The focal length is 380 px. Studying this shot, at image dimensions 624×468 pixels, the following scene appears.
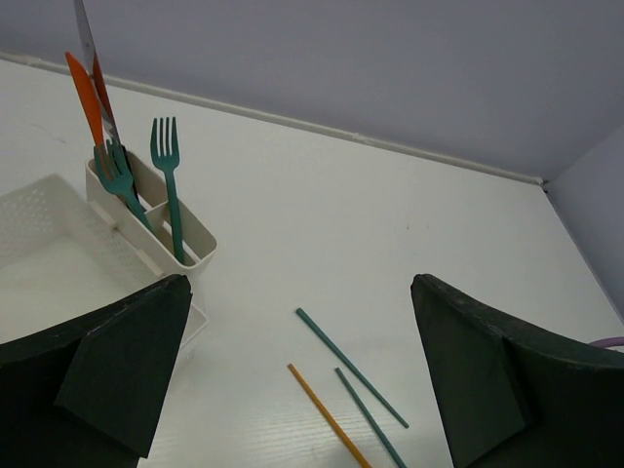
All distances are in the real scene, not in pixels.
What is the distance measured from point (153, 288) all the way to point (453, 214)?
66.6 centimetres

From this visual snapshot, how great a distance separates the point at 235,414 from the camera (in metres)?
0.379

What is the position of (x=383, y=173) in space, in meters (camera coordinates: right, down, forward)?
(0.127, -0.122, 0.702)

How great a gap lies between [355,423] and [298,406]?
0.223ft

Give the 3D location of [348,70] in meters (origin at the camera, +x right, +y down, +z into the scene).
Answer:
(0.058, -0.288, 0.647)

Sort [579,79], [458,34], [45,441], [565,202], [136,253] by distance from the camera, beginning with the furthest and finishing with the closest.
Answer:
1. [565,202]
2. [579,79]
3. [458,34]
4. [136,253]
5. [45,441]

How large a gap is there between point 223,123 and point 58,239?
12.27 inches

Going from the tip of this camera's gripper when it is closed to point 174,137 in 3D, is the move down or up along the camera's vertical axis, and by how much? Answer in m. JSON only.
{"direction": "up", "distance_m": 0.099}

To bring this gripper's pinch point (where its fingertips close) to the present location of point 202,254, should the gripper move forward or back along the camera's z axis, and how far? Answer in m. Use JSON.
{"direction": "forward", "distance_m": 0.194}

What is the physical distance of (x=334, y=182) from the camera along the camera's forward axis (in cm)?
63.5

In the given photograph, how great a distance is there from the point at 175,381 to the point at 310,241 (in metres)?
0.255

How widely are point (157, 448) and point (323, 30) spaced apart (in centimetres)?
58.5

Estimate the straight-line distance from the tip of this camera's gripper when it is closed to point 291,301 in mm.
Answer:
333

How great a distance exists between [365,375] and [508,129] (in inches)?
24.93

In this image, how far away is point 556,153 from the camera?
886 millimetres

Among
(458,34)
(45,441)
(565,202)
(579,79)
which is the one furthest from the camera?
(565,202)

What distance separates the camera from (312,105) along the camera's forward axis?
27.51 inches

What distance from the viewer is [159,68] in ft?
1.985

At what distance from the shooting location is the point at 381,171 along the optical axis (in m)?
0.703

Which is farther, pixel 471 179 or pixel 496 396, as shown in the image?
pixel 471 179

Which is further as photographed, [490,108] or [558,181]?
[558,181]

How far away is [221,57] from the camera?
1.973 feet

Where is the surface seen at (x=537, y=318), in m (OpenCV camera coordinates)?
(0.375, 0.132, 0.635)

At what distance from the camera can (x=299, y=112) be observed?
708mm

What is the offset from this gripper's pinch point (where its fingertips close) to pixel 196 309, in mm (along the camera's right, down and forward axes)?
(-93, 42, 170)

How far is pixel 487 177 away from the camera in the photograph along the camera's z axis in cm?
83.6

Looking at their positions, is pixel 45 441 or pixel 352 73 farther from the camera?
pixel 352 73
